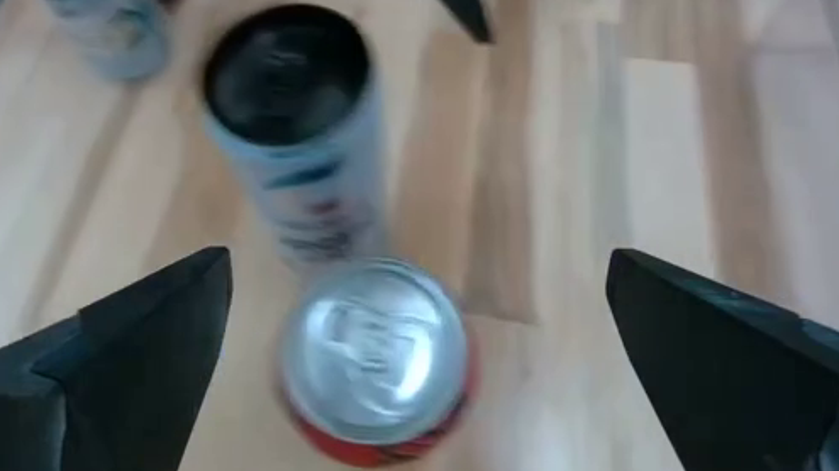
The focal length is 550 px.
### Suppose the image is mirrored top-to-bottom; is the silver-grey can at pixel (290,126) then positioned lower in it than the red can at pixel (375,360)?
Yes.

### Between the silver-grey can at pixel (290,126) and the image centre, which has the larger pixel x-coordinate, the object or the centre?
The centre.

